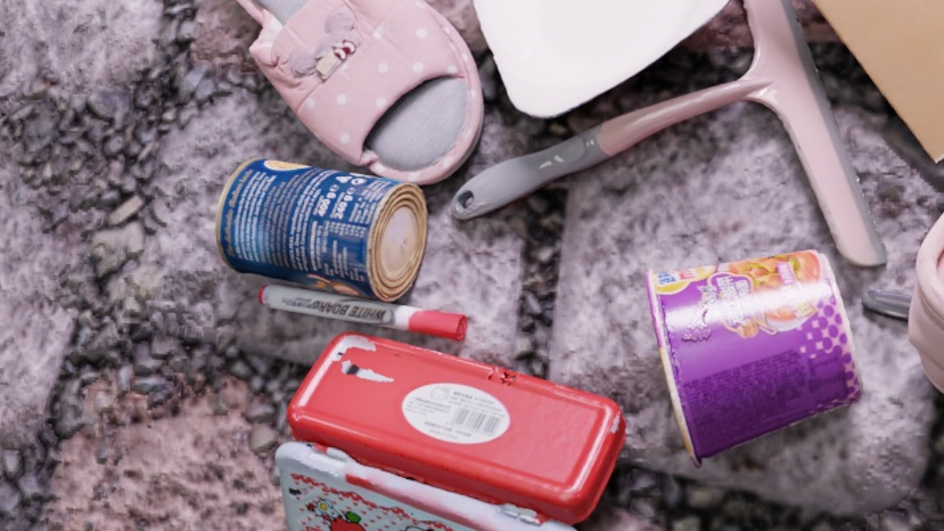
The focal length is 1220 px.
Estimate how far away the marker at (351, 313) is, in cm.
77.6
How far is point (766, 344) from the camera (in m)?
0.610
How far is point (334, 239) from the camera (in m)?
0.727
